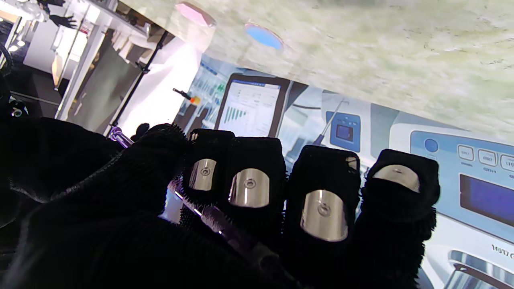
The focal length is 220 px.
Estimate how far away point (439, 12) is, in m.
0.195
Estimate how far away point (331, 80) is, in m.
0.522
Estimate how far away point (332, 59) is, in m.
0.404
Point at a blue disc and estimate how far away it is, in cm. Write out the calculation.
Position in the image: (263, 35)
Edges: (244, 26), (283, 46)
Size in the image = √((283 − 244)² + (46 − 26)²) = 44 px
Real size ≈ 8.8 cm
Distance from the camera = focal length × real size / size in the image = 220 × 8.8 / 44 = 44.0 cm
